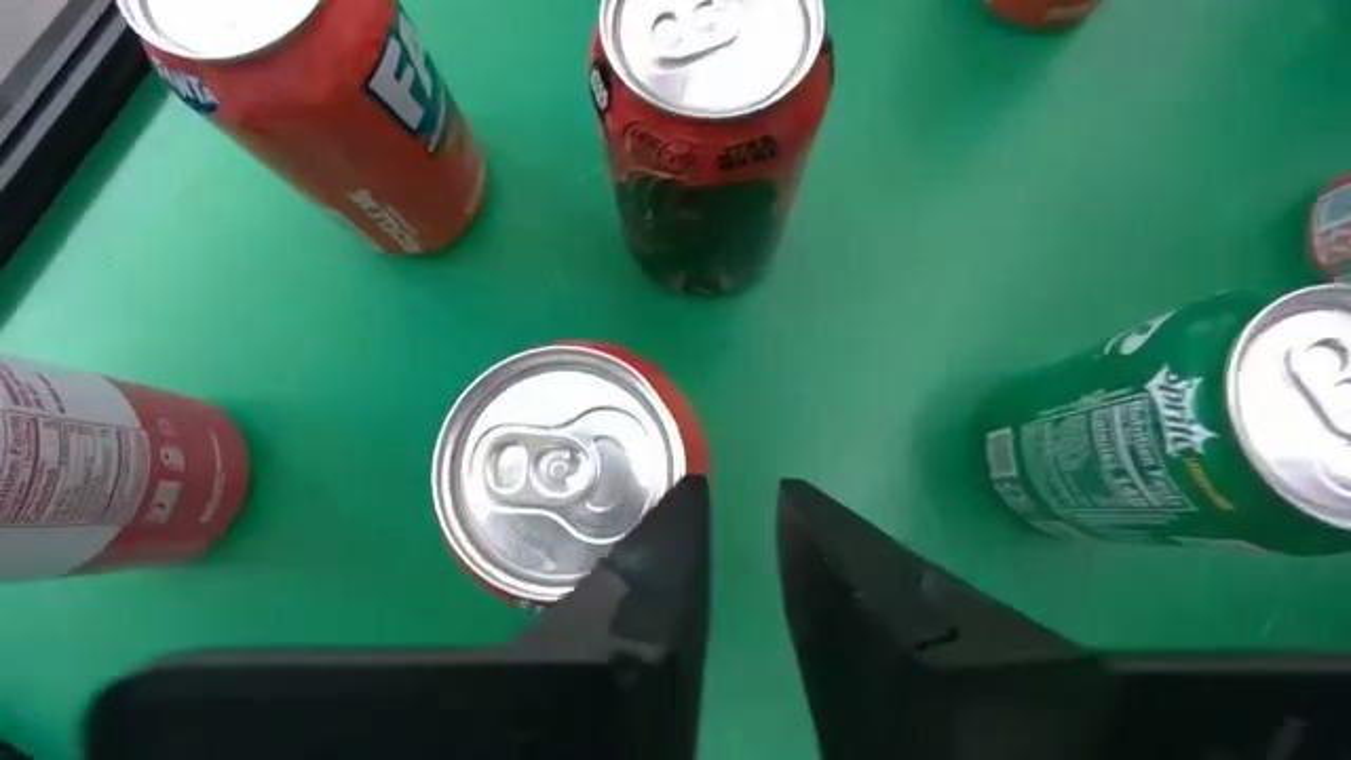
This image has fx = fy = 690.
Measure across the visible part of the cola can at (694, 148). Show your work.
True size ≈ 5.6 cm
Endpoints: (606, 148), (811, 148)
Size in pixels = 811 - 606 = 205 px
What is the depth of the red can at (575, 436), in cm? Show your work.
True size ≈ 5.7 cm
Endpoints: (452, 548), (651, 368)
Size in pixels = sqrt((651 - 452)^2 + (548 - 368)^2) = 268 px
Depth = focal length * true size / size in pixels = 690 * 5.7 / 268 = 14.7 cm
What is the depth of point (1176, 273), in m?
0.279
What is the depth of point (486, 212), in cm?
28.5
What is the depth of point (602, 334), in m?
0.276
